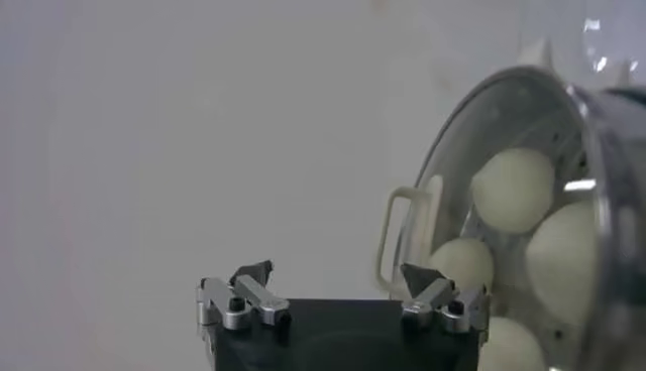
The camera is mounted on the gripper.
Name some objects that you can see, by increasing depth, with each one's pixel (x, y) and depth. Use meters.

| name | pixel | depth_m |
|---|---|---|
| metal steamer pot | [594, 142] | 0.167 |
| white steamed bun | [510, 346] | 0.244 |
| white steamed bun | [513, 192] | 0.283 |
| white steamed bun | [469, 262] | 0.326 |

